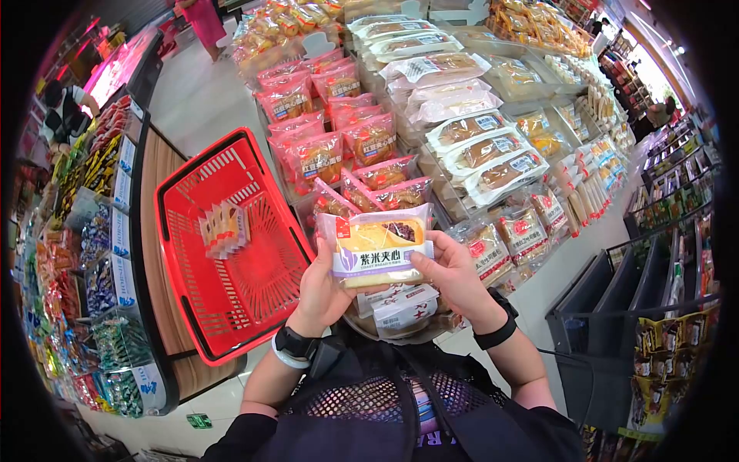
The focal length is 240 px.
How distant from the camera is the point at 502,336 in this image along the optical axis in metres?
0.258

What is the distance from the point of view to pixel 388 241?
289 millimetres

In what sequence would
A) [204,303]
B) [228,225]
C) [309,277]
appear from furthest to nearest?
[228,225], [204,303], [309,277]

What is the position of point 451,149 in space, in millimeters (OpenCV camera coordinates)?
(163, -152, 433)

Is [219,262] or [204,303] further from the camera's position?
[219,262]

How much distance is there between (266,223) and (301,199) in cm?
22.7

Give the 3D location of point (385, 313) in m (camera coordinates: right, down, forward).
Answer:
(0.027, 0.145, 0.373)

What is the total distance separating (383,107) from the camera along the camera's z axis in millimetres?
527

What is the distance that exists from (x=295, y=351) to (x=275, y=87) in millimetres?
584

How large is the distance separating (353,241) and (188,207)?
593 mm

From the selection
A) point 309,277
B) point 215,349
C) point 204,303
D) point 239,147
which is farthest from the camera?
point 239,147

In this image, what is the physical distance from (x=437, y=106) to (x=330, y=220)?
346mm

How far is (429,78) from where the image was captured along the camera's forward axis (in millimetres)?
437

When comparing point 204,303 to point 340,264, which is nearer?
point 340,264

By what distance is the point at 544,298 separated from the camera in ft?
3.945

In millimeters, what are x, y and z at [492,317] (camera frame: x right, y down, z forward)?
(157, 117, 258)

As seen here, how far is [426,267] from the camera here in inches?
11.08

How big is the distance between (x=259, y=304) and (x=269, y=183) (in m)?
0.360

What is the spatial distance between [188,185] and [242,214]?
0.196 metres

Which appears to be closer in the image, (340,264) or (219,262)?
(340,264)

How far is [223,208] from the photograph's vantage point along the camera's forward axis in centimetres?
59.0

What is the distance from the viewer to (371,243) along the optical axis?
0.930 ft

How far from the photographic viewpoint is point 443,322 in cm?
41.9
